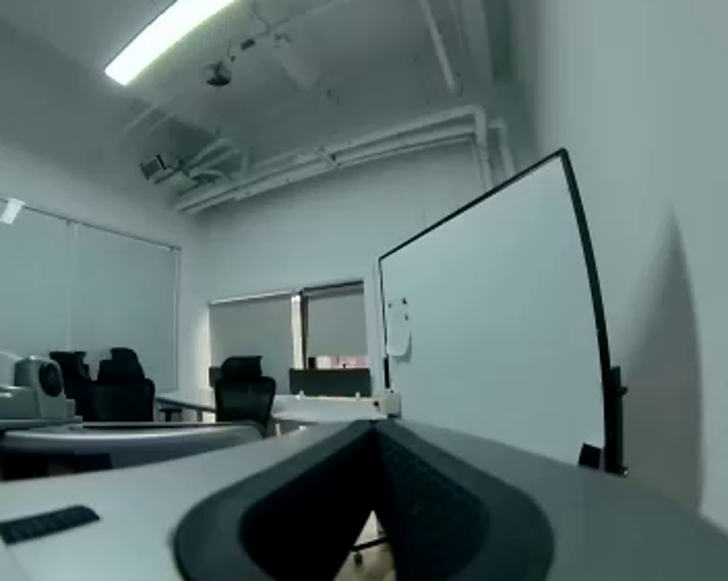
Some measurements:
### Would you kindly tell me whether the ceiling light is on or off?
The ceiling light is switched on.

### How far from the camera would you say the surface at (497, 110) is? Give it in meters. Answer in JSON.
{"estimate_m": 2.20}

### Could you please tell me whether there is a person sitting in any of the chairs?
No, nobody is sitting in the chairs that can be seen.

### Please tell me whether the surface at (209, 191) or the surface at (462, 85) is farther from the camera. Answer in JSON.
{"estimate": "surface at (209, 191)"}

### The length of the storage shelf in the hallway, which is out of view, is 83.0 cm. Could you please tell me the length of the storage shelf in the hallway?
83.0 cm

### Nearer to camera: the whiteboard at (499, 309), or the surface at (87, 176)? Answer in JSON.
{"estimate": "whiteboard at (499, 309)"}

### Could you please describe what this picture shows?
It shows an office-like room with a large whiteboard, black chairs, desks, windows with shades and exposed pipes near the ceiling, with a dark gripper in the foreground.

